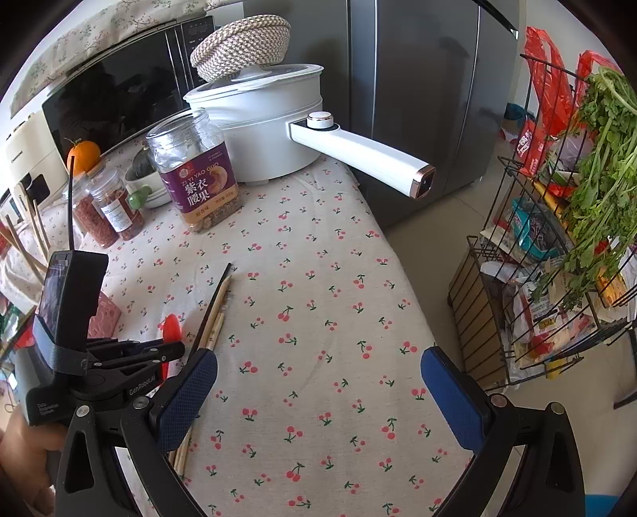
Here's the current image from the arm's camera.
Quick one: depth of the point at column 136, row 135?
39.2 cm
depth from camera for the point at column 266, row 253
29.6 cm
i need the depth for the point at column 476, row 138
64.0 cm
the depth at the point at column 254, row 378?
20.8 cm
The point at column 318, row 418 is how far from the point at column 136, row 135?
68.0 cm
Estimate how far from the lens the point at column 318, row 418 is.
18.4 cm
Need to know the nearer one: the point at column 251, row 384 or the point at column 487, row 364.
the point at column 251, row 384
